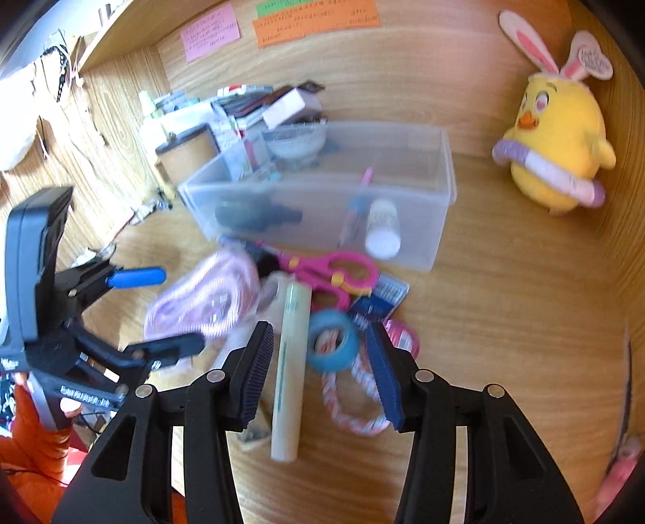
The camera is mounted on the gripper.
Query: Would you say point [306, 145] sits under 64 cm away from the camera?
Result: Yes
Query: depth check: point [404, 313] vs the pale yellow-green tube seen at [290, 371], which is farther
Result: point [404, 313]
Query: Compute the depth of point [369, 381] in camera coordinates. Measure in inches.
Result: 5.5
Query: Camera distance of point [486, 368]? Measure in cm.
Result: 12.8
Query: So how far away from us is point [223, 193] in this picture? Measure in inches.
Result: 8.3
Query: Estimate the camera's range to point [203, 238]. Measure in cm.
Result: 28.9
